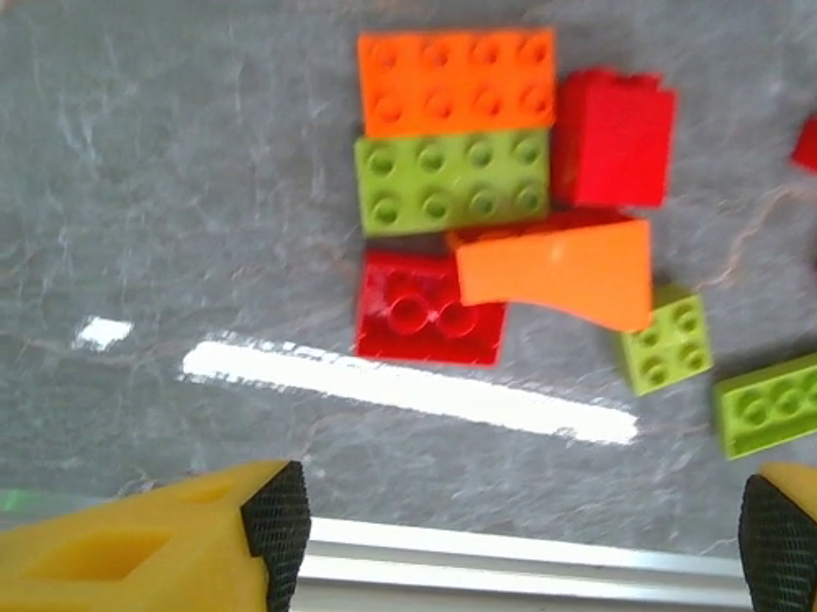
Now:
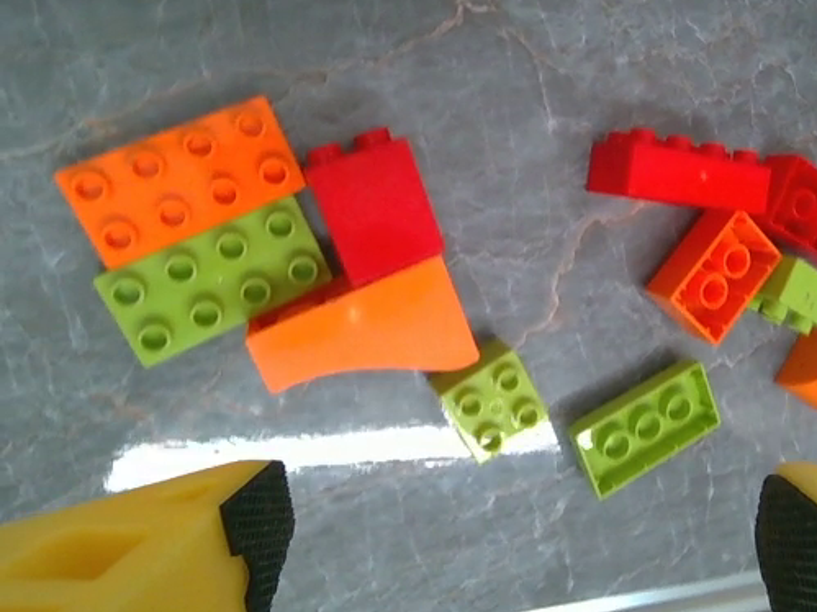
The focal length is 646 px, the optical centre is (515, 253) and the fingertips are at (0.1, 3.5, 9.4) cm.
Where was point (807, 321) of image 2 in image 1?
out of view
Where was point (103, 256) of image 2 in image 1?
[368, 122]
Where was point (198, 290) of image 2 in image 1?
[436, 183]
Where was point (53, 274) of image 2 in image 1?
[312, 123]
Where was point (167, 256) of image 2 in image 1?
[424, 143]
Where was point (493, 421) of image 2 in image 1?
[662, 358]
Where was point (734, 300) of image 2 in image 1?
out of view
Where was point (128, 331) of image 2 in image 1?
[365, 197]
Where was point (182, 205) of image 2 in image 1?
[451, 102]
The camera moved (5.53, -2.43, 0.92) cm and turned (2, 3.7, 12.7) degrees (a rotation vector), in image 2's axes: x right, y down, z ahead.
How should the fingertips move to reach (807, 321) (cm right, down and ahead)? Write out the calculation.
In image 1: out of view, so can't triangulate
Estimated depth ~ 27.0 cm
Right of the camera = (x - centre x) * depth / focal length = (807 - 515) * 27.0 / 646 = 12.2 cm
Down from the camera = (y - centre y) * depth / focal length = (321 - 253) * 27.0 / 646 = 2.8 cm
From the fingertips = (right, down, depth) - fingertips = (12.2, 2.8, 27.0) - (0.1, 3.5, 9.4) = (12.1, -0.7, 17.6) cm
Between the fingers? no
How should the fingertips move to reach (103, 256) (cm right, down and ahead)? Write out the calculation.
In image 1: (368, 122)
Lens distortion: small
Without the rotation = (368, 122) rotated by (-2, -3.7, -12.7) degrees = (301, 183)
Shift in x = 301 - 103 = 198 px
Pixels from centre = 301 - 515 = -214 px
Depth = (focal length * move right - pixels from centre * move ahead) / shift = (646 * 5.53 - (-214) * 0.92) / 198 = (3572.38 - (-196.88)) / 198 = 3769.26 / 198 = 19.0 cm
Right of the camera ~ -12.3 cm
Down from the camera ~ 0.1 cm
From the fingertips = (right, down, depth) - fingertips = (-12.3, 0.1, 19.0) - (0.1, 3.5, 9.4) = (-12.4, -3.4, 9.6) cm
Between the fingers? no
